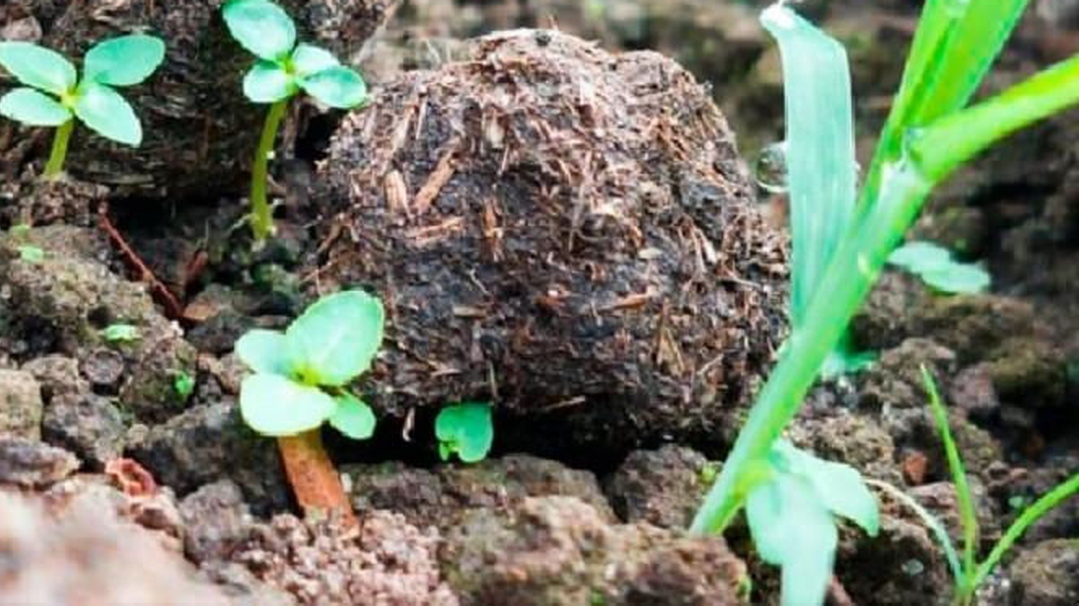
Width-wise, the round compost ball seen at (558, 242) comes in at 1.9in.
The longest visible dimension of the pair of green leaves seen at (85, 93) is 0.7in.
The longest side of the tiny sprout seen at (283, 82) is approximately 0.9in.
